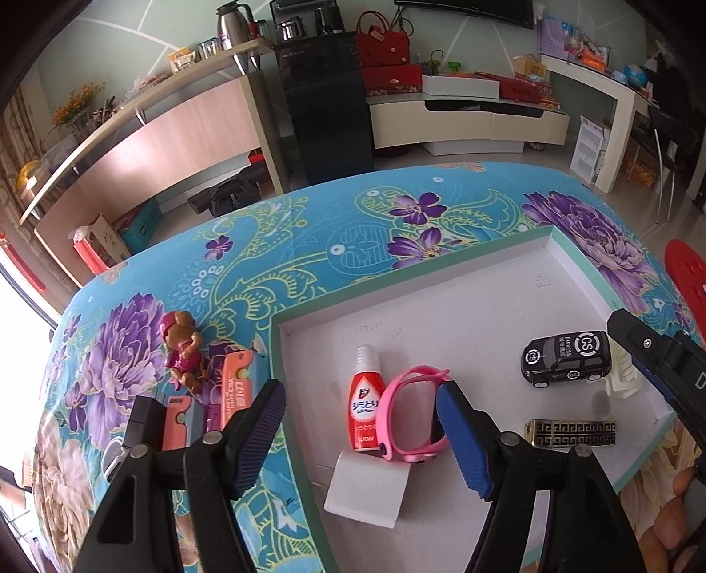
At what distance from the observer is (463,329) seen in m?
0.201

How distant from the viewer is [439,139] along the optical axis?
3.834 ft

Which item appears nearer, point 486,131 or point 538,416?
point 538,416

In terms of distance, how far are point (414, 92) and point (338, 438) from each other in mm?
1486

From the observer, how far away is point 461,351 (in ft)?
0.622

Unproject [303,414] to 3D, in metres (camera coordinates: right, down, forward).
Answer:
(-0.036, 0.091, 0.179)

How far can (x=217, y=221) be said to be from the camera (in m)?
0.356

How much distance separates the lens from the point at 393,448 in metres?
0.130

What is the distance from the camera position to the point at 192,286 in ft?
0.922

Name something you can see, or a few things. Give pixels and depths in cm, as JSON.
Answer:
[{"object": "red bottle", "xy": [364, 397], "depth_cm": 16.1}, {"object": "toy puppy", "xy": [182, 348], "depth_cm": 20.4}, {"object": "white card", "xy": [363, 491], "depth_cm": 11.8}, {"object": "black toy car", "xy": [566, 358], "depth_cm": 13.3}, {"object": "gold-and-black patterned bar", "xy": [571, 433], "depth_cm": 11.7}, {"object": "shallow white tray", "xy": [487, 287], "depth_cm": 22.2}]

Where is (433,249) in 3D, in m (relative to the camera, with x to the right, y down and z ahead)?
(0.080, -0.038, 0.262)

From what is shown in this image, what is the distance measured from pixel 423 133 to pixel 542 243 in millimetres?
1143

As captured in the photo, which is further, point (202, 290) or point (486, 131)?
point (486, 131)

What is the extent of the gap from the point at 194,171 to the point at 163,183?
0.662ft

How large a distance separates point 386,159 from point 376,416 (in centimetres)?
138.7

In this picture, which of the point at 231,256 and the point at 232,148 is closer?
the point at 231,256

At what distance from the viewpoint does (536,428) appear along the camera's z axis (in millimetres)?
128

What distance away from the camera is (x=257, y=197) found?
1179 millimetres
